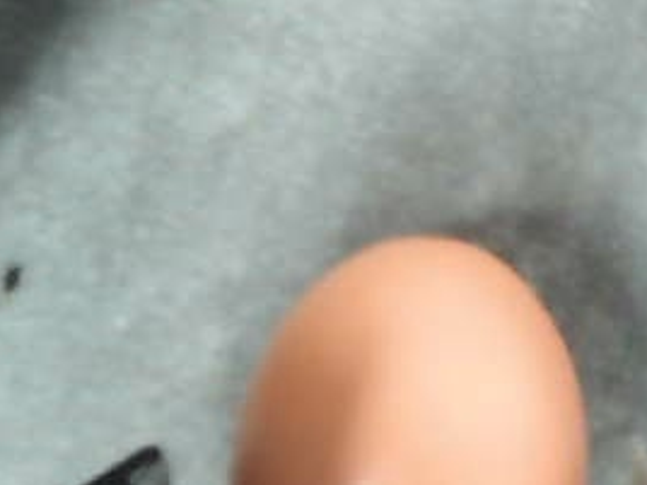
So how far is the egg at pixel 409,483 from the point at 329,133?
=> 6.1 cm
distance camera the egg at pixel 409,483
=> 11.7 cm
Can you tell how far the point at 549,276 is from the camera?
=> 15.3 cm
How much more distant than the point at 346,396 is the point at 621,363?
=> 3.0 cm
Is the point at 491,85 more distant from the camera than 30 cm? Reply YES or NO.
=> NO
